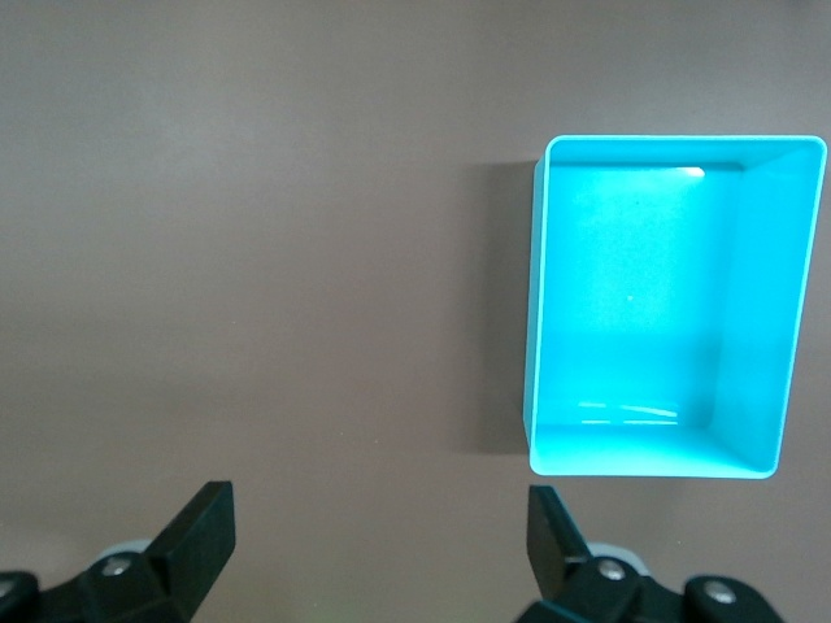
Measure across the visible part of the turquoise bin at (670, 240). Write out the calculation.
True size ≈ 32.2 cm
Edges: (665, 476), (681, 136)
Size in pixels = √((681 - 665)² + (476 - 136)²) = 340 px
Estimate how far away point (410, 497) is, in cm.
61.2
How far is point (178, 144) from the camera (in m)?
0.544
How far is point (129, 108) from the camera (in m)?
0.538
